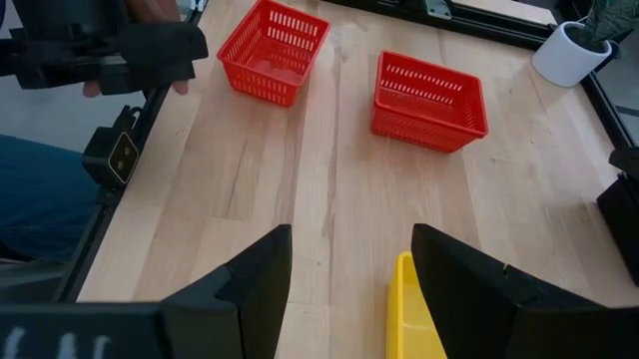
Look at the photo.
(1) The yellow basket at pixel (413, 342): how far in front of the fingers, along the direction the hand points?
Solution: 145 mm.
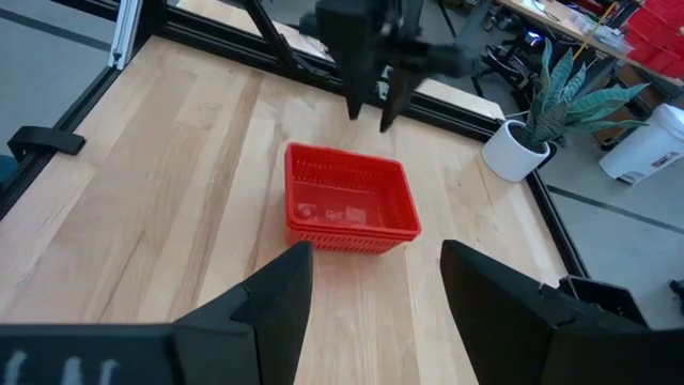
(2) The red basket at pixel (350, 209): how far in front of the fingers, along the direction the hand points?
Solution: 331 mm.
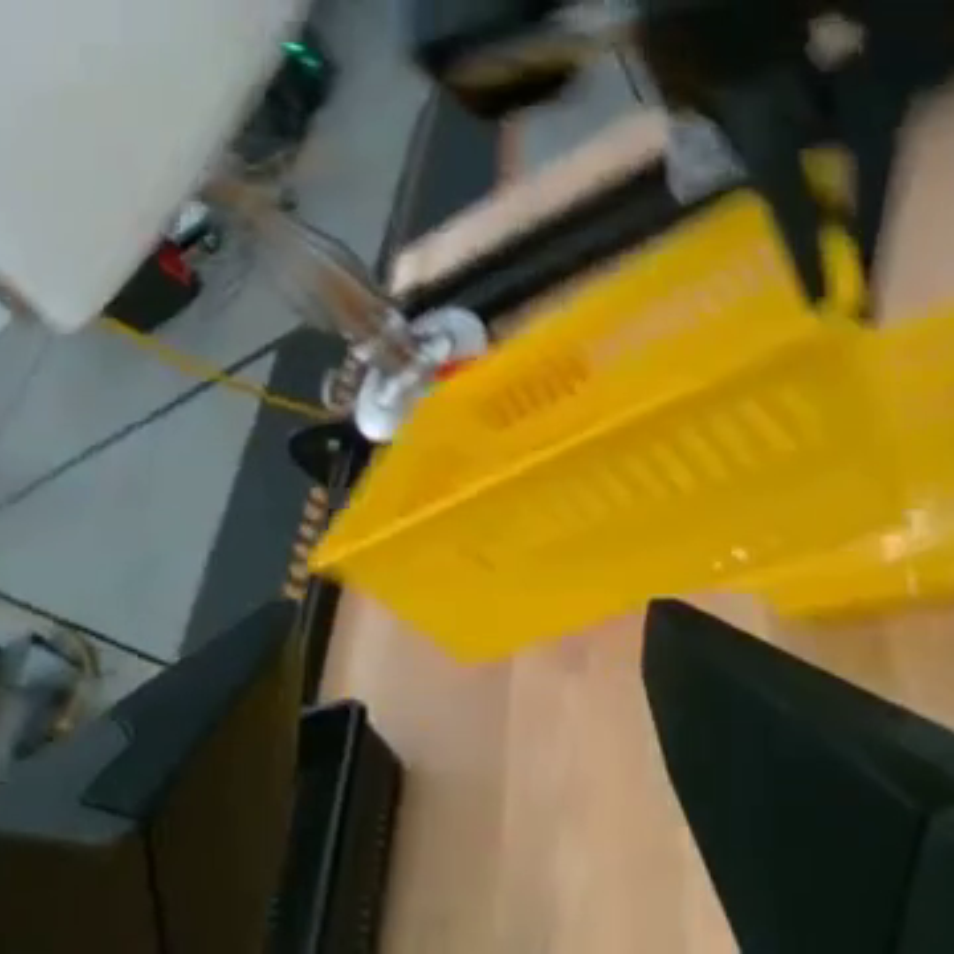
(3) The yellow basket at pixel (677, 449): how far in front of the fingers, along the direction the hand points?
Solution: 82 mm.
